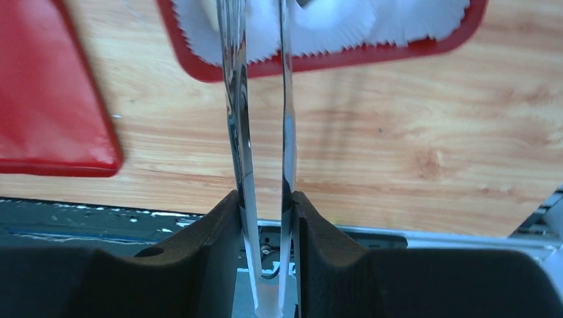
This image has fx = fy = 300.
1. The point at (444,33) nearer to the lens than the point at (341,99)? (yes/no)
yes
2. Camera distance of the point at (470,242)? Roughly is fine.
Close to 41 cm.
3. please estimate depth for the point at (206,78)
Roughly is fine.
Close to 19 cm.
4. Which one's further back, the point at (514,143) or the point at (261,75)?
The point at (514,143) lies farther out.
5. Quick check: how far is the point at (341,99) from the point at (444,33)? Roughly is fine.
10 cm
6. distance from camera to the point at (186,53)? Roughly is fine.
That's 19 cm.
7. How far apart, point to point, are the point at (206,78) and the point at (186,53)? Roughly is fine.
Roughly 2 cm in a straight line.
